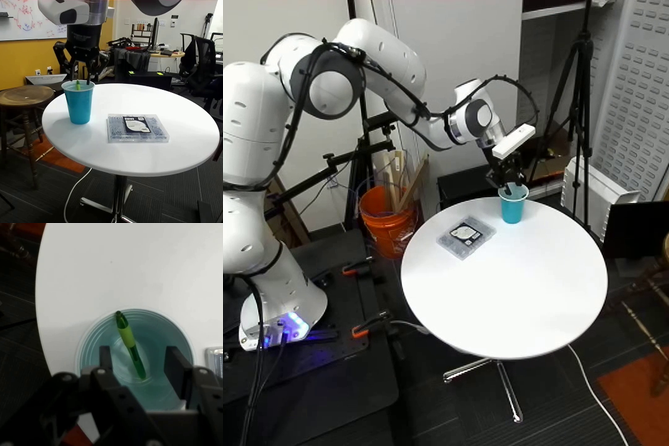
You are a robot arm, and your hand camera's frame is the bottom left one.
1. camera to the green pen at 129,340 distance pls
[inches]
8.0 in
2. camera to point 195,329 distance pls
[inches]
11.4 in
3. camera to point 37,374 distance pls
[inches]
40.7 in
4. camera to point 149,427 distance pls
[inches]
3.1 in
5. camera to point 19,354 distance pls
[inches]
41.3 in
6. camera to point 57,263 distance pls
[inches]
12.3 in
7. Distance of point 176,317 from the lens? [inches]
11.5 in
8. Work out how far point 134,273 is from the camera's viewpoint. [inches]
11.9 in
